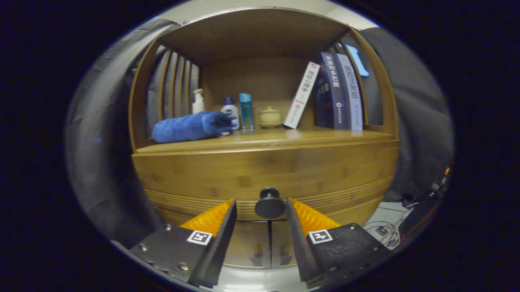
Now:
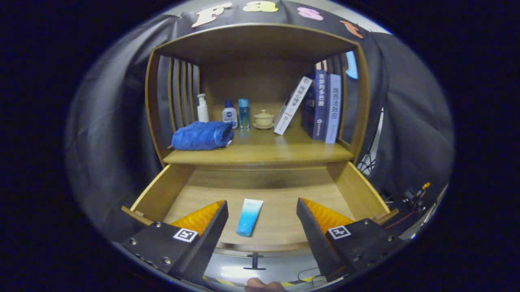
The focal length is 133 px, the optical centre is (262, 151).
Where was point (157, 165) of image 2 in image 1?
hidden
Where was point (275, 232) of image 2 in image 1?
hidden
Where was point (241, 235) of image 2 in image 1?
hidden
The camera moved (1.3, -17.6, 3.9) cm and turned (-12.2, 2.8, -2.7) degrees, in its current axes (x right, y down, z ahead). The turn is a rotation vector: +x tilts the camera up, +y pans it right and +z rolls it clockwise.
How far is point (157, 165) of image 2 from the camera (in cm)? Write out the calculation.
Match in image 1: hidden, so can't triangulate
Depth by eye ≈ 61.7 cm
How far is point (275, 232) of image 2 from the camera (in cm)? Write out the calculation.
Match in image 1: hidden, so can't triangulate
Depth by eye ≈ 23.5 cm
